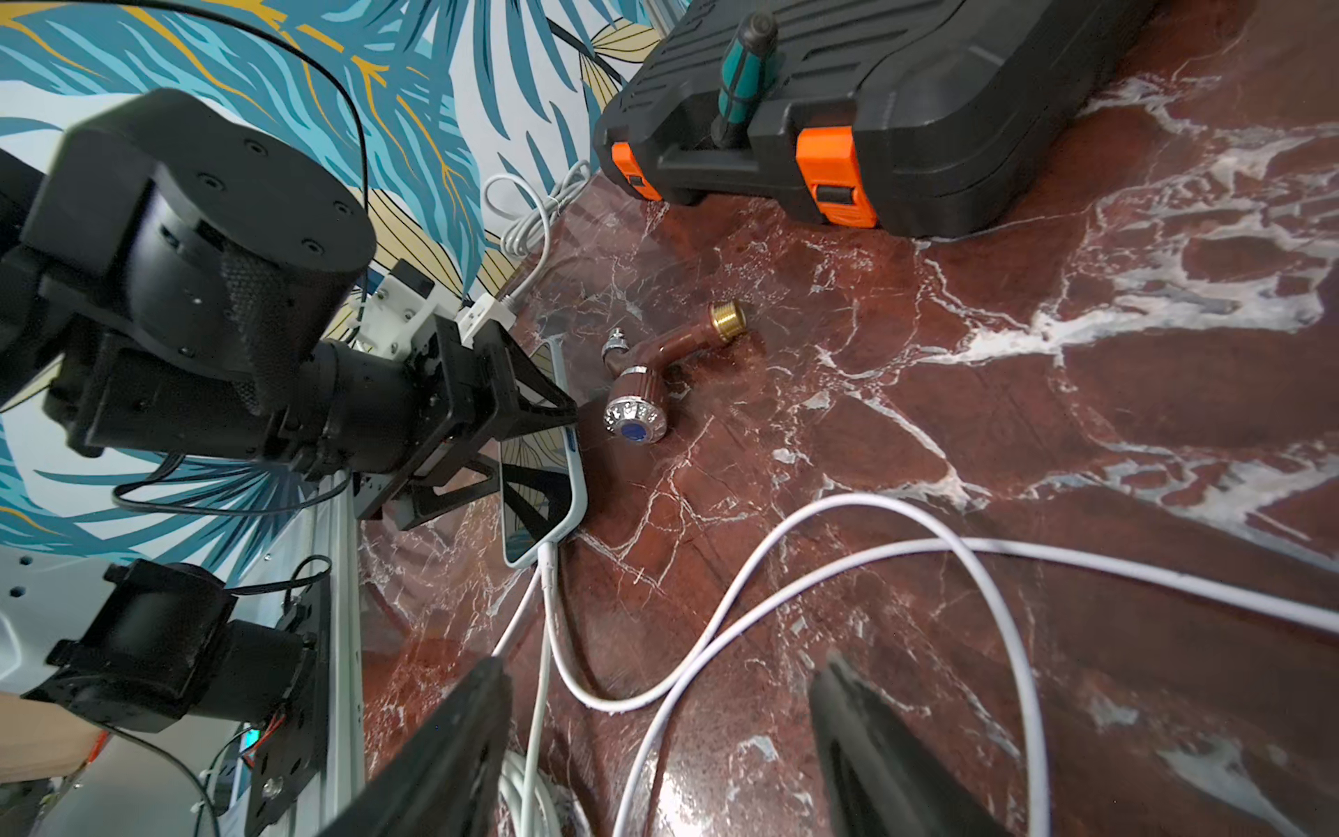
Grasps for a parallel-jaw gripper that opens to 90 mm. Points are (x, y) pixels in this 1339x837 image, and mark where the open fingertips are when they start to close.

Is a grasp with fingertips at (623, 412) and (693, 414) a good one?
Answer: Yes

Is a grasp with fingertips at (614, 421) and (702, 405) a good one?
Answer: Yes

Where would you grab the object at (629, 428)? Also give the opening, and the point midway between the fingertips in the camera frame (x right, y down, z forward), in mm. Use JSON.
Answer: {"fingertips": [[612, 439], [692, 393]], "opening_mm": 61, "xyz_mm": [-4, 3, 294]}

